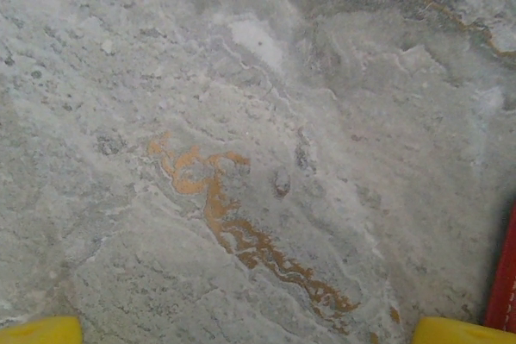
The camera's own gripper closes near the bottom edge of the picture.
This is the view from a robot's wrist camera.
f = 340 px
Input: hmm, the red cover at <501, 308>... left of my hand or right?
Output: right
